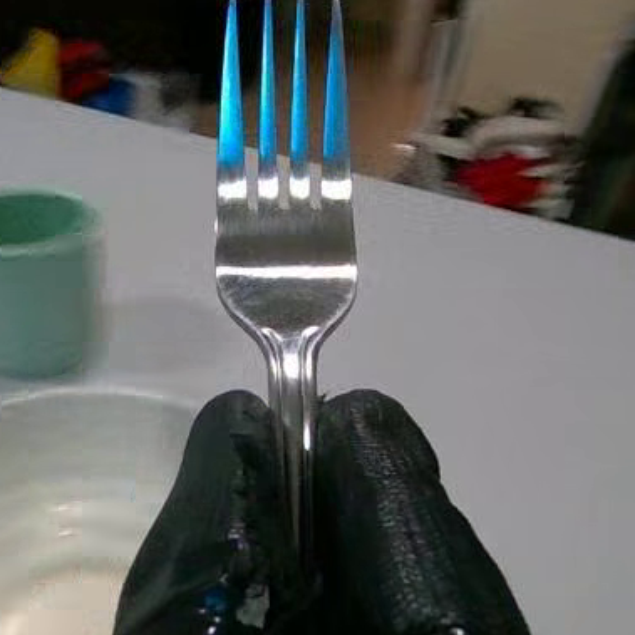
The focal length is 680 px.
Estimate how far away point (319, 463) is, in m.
0.09
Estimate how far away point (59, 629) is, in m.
0.23
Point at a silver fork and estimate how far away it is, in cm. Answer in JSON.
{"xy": [285, 243], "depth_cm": 12.1}
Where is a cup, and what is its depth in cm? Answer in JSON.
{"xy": [32, 292], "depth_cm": 31.6}
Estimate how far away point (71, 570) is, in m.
0.24
